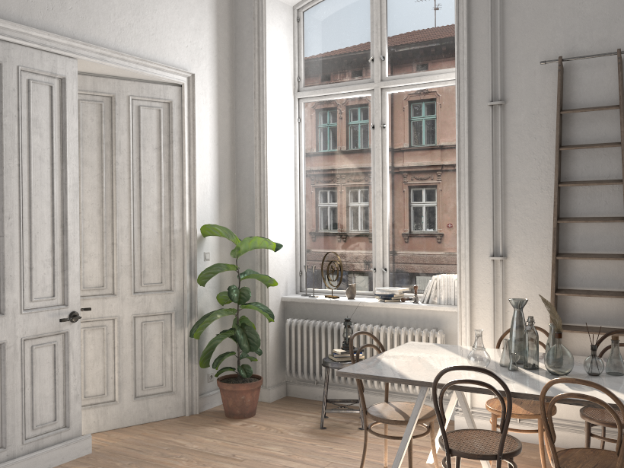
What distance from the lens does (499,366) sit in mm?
3961

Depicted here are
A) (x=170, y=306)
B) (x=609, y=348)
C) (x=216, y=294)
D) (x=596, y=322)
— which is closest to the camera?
(x=609, y=348)

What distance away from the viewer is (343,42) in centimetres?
630

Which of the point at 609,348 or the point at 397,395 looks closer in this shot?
the point at 609,348

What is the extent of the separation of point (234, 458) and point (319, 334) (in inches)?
63.9

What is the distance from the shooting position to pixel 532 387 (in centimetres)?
345

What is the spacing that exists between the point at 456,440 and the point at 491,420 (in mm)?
713

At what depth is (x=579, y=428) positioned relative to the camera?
4.77 metres

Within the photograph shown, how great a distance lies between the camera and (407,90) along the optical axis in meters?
5.96

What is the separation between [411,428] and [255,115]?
3.38 meters

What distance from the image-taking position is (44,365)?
4601mm

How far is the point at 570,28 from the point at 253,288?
3.43 metres

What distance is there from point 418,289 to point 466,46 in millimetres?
2103

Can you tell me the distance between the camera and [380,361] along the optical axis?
4.15 meters

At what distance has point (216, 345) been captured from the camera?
577 centimetres

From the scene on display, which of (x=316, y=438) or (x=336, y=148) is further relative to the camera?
(x=336, y=148)

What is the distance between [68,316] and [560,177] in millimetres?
3618

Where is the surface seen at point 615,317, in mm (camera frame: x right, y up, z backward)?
(2100, -579, -4669)

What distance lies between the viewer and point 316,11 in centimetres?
644

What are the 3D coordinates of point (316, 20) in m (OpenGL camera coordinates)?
(0.05, 2.04, -6.44)

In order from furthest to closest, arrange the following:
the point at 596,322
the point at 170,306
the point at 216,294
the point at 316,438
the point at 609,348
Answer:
the point at 216,294 > the point at 170,306 > the point at 316,438 > the point at 596,322 > the point at 609,348

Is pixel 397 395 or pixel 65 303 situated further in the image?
pixel 397 395

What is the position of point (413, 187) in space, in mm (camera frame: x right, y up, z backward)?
(899, 411, -5966)
